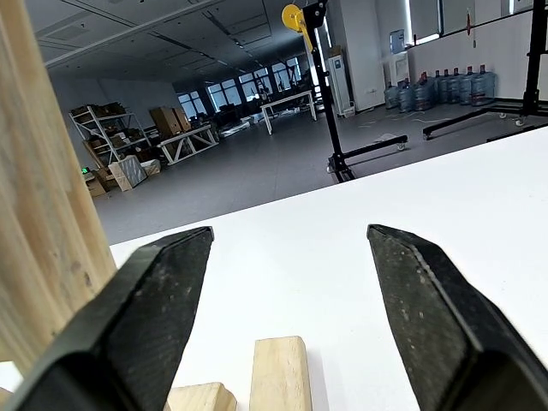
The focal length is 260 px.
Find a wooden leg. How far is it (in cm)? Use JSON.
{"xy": [280, 383], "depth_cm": 16.4}
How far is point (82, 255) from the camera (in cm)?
8.8
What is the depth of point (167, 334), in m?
0.069
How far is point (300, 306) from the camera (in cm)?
24.3
